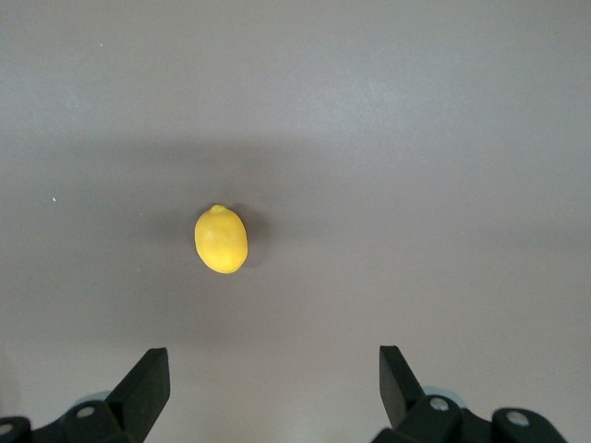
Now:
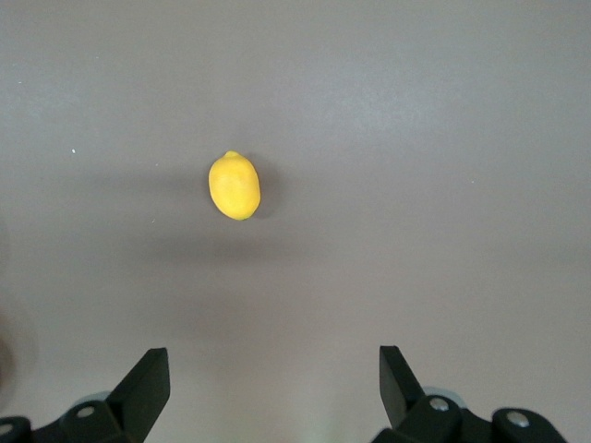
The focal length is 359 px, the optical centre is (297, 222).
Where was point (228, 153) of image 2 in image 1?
[214, 208]
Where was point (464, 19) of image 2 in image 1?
[456, 74]
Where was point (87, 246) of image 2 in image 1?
[70, 294]
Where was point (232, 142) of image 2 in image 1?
[219, 192]
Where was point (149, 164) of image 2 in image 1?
[133, 213]
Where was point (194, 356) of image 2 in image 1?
[181, 400]
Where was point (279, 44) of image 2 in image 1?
[267, 95]
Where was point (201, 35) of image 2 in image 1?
[186, 85]
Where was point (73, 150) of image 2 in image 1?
[54, 199]
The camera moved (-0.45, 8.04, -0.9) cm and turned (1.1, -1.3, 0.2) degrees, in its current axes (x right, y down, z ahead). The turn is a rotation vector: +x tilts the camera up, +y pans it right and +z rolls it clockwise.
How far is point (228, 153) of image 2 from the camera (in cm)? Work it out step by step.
In image 1: (214, 208)
Lens distortion: small
Corrected for the turn = (214, 208) rotated by (-1.1, 1.3, -0.2) degrees = (223, 215)
Shift in y = 215 - 153 = 62 px
Pixels from centre = 215 - 222 = -7 px
Depth = (focal length * move down - pixels from centre * move ahead) / shift = (359 * 8.04 - (-7) * (-0.9)) / 62 = (2886.36 - 6.3) / 62 = 2880.06 / 62 = 46.5 cm
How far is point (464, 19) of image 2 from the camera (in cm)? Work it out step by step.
In image 1: (456, 74)
Lens distortion: small
Corrected for the turn = (456, 74) rotated by (-1.1, 1.3, -0.2) degrees = (464, 80)
Shift in y = 80 - 19 = 61 px
Pixels from centre = 80 - 222 = -142 px
Depth = (focal length * move down - pixels from centre * move ahead) / shift = (359 * 8.04 - (-142) * (-0.9)) / 61 = (2886.36 - 127.8) / 61 = 2758.56 / 61 = 45.2 cm
